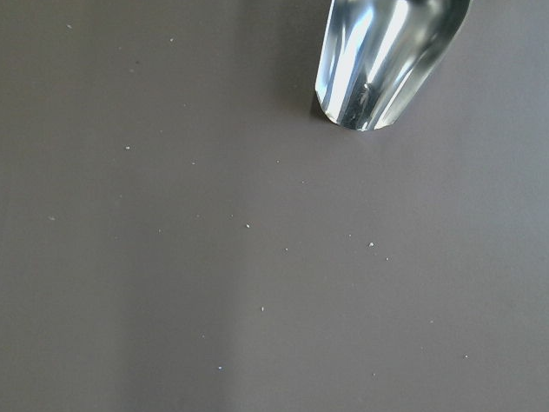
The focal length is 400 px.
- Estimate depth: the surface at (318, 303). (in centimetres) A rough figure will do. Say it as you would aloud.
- Thirty-three centimetres
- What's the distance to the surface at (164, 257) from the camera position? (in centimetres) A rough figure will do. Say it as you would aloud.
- Thirty-three centimetres
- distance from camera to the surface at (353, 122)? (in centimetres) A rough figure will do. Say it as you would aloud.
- Thirty-two centimetres
